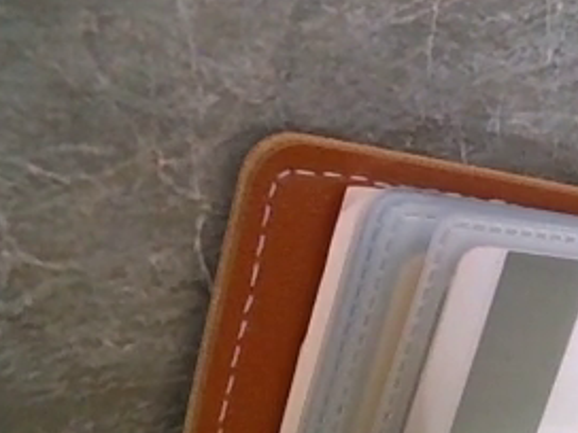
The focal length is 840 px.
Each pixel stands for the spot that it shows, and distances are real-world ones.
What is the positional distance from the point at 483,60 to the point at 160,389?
50mm

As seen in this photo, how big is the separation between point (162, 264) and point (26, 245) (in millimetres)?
13

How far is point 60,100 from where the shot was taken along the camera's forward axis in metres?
0.08

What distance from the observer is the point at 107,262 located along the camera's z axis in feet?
0.27

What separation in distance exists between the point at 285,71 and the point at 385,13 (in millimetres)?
12

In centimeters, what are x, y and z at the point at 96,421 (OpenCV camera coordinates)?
(-2.0, 2.1, 8.9)

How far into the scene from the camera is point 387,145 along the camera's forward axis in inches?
3.53

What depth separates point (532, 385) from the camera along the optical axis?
99 millimetres

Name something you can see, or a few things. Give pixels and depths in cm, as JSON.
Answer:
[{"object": "open brown-rimmed grey-blue card holder", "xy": [241, 347], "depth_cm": 8.7}]

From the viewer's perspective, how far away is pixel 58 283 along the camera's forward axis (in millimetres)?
83

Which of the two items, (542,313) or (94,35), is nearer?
(94,35)

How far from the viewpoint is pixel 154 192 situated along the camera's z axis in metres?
0.08

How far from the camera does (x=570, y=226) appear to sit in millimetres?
95

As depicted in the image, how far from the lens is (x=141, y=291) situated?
86 millimetres

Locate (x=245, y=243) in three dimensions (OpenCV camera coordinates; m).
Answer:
(-0.004, 0.003, 0.084)
